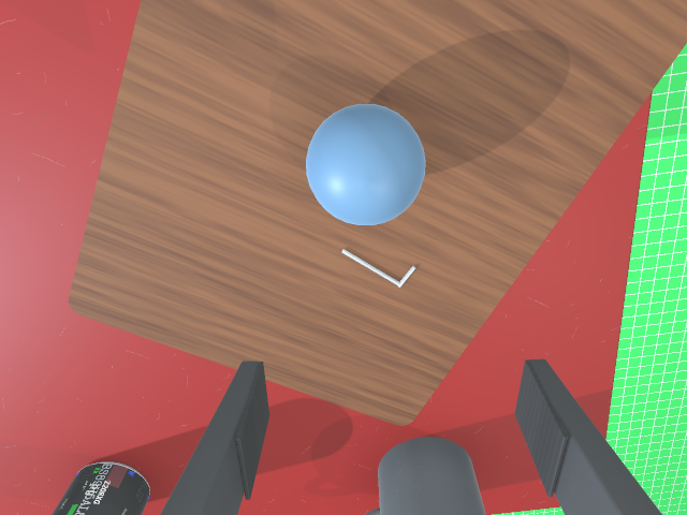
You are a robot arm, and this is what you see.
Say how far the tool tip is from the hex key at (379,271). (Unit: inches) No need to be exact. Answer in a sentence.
From the fingertips, the distance to the hex key at (379,271) comes to 7 inches.
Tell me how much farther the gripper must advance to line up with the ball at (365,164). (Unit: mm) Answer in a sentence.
Ignoring sideways offset, the ball at (365,164) is ahead of the fingertips along the approach axis by 114 millimetres.
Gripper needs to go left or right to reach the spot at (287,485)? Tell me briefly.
The spot at (287,485) is positioned to the gripper's left.
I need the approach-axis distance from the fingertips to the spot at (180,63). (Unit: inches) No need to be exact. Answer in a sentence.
The along-axis distance from the fingertips to the spot at (180,63) works out to 7 inches.
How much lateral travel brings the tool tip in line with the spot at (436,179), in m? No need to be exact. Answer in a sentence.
The off-center distance of the spot at (436,179) from the gripper centerline is 0.04 metres right.
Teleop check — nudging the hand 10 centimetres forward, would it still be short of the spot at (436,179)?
Yes
